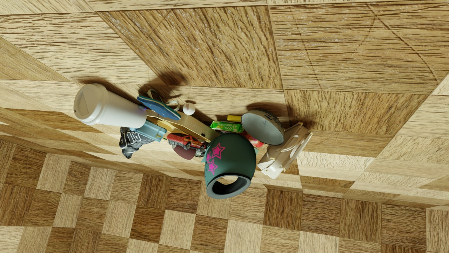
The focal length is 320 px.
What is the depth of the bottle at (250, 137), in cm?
124.8
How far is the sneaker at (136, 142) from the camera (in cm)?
137.3
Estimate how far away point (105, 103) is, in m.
0.995
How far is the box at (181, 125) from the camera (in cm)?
121.6
